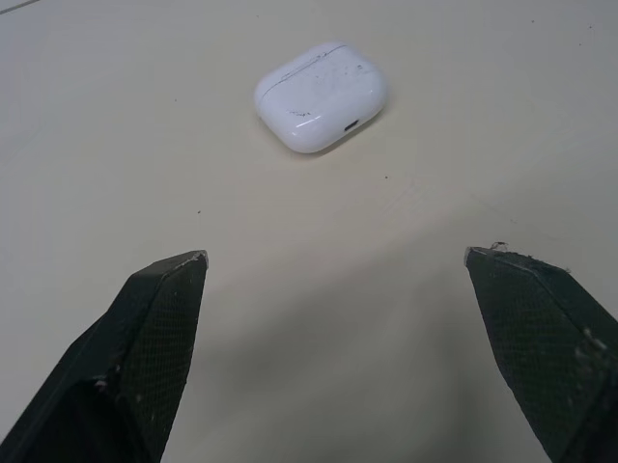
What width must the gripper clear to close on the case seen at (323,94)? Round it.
0.05m
